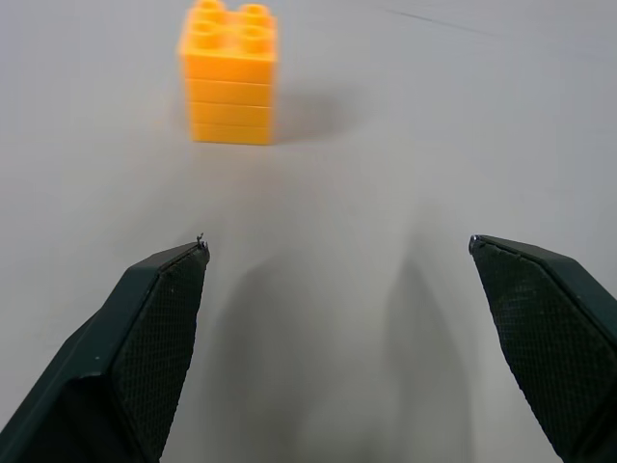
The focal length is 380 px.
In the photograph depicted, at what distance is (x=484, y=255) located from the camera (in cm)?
9.5

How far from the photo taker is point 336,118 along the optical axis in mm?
168

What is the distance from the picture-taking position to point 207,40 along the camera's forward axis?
12.1cm

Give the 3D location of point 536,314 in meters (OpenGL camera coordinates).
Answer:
(0.045, -0.016, -0.074)

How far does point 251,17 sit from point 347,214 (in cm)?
7.6

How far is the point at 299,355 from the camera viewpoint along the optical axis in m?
0.113

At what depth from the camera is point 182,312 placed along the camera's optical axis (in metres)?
0.081

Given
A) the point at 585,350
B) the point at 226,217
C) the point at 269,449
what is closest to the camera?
the point at 585,350

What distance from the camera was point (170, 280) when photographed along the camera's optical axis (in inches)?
2.96

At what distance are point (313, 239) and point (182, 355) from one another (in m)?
0.065

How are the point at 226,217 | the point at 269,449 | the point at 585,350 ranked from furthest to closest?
the point at 226,217 → the point at 269,449 → the point at 585,350

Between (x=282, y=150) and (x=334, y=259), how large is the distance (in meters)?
0.052

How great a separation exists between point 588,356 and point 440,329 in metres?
0.064

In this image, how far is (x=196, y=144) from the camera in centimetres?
14.9

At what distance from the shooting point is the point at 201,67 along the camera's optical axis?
124mm

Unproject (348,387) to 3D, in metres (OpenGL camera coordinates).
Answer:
(0.012, -0.045, -0.111)

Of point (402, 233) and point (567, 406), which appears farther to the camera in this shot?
point (402, 233)

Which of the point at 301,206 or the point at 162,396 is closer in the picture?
the point at 162,396

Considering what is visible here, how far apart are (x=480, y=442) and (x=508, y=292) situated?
0.051m

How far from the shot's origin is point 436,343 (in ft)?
0.399

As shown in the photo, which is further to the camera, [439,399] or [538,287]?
[439,399]

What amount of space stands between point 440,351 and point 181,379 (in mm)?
81

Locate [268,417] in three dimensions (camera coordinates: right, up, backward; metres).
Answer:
(-0.011, -0.049, -0.101)
